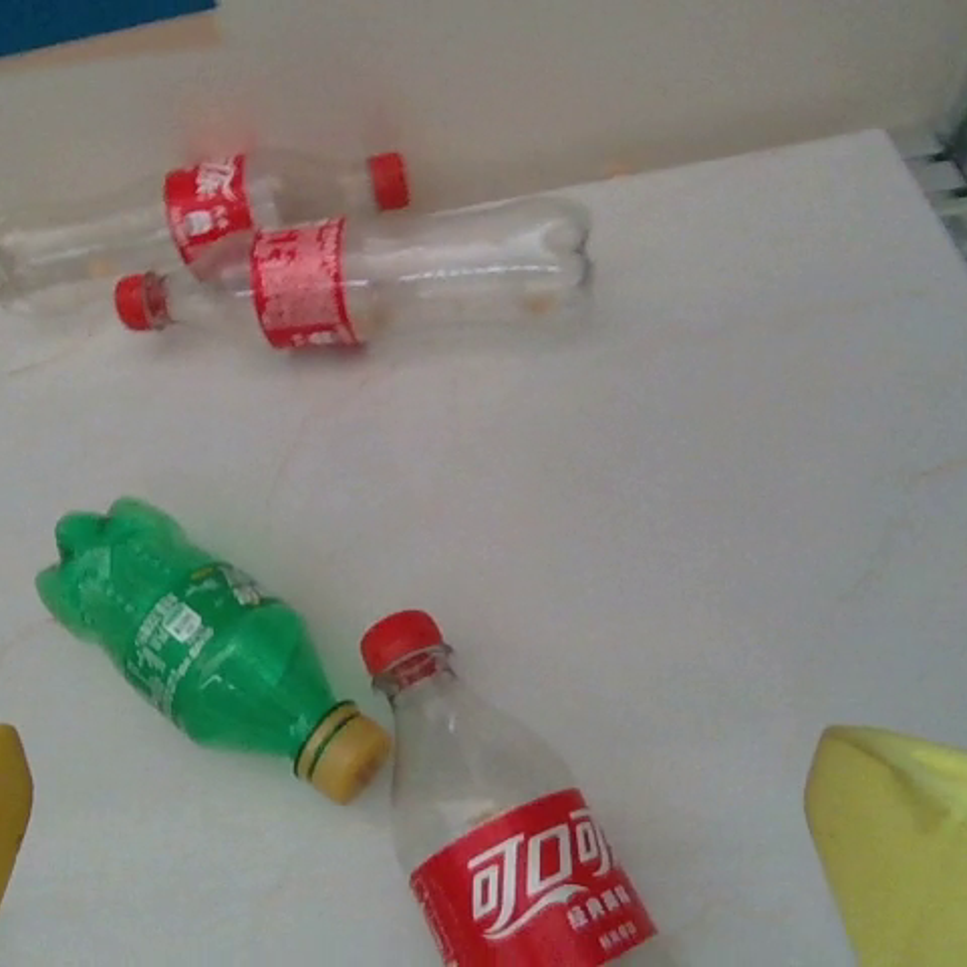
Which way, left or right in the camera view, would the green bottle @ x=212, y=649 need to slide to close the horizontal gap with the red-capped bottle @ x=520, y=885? right
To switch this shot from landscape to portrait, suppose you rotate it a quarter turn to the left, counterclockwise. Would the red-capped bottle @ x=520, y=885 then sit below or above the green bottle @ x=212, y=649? above
